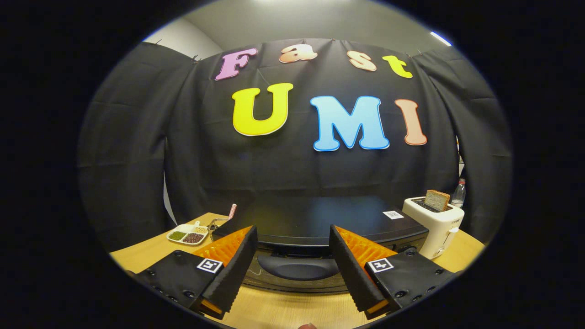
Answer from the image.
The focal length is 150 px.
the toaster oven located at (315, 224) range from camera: 0.23 metres
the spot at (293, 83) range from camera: 0.64 metres
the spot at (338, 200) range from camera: 0.36 metres
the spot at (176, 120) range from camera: 0.66 metres
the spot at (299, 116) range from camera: 0.64 metres
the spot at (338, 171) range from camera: 0.63 metres
